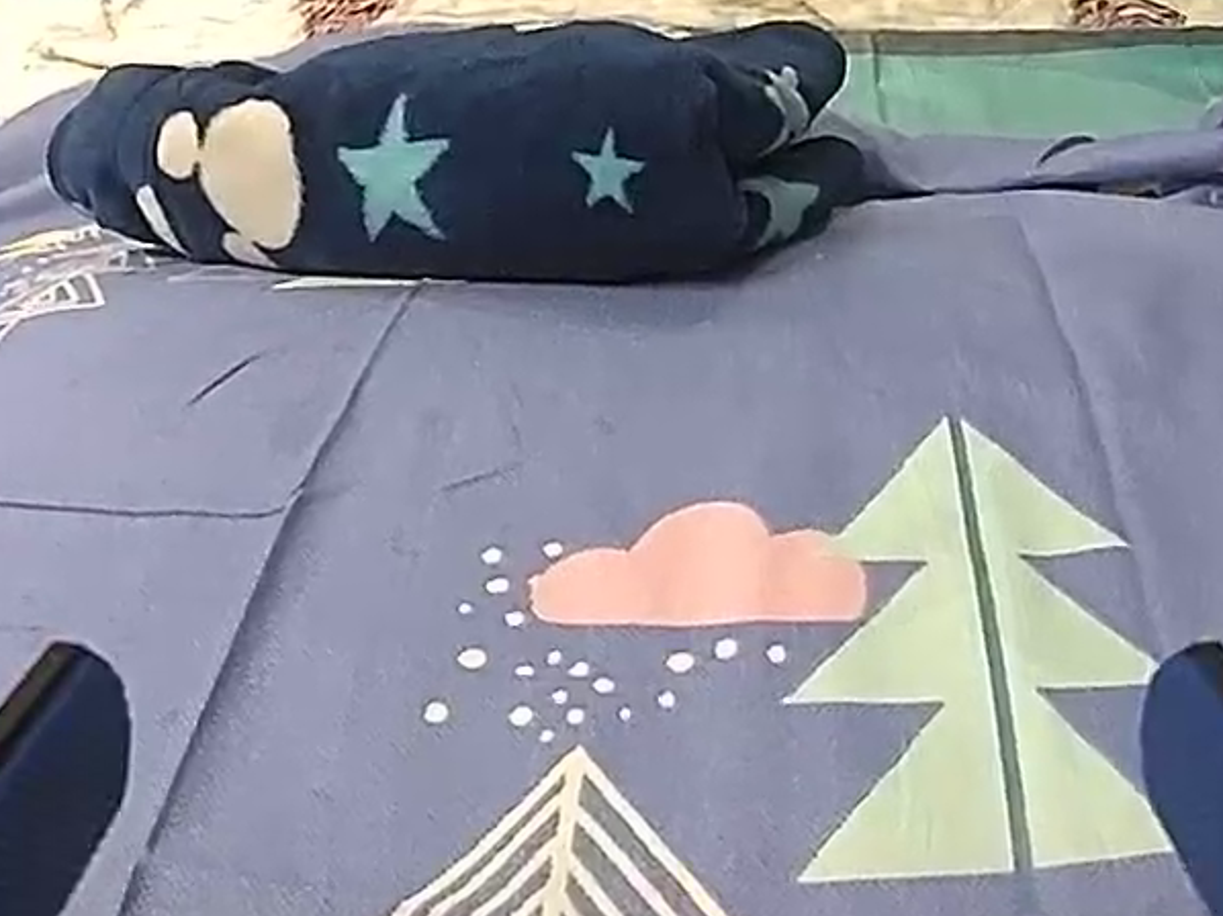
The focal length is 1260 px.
Determine the physical width of the plush navy star-printed garment. [mm] Just the number.
Answer: 101
So how far away from us is the plush navy star-printed garment in this picture (mm)? Just the number.
Answer: 452
